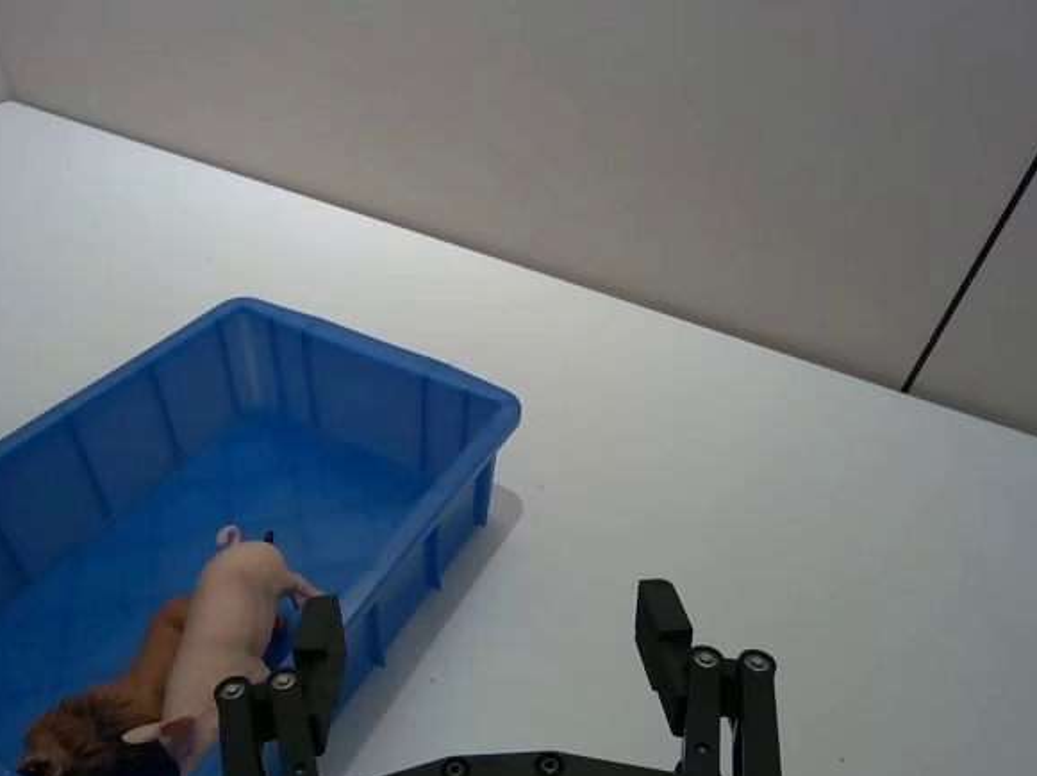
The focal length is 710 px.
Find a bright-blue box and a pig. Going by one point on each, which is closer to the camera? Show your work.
Bright-blue box: pixel (268, 418), depth ≈ 41.7 cm
Pig: pixel (232, 614), depth ≈ 26.1 cm
Comparison: 26.1 < 41.7
Closer to the camera: pig
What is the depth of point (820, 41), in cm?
40.2
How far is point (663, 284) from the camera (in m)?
0.54
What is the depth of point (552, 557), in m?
0.35
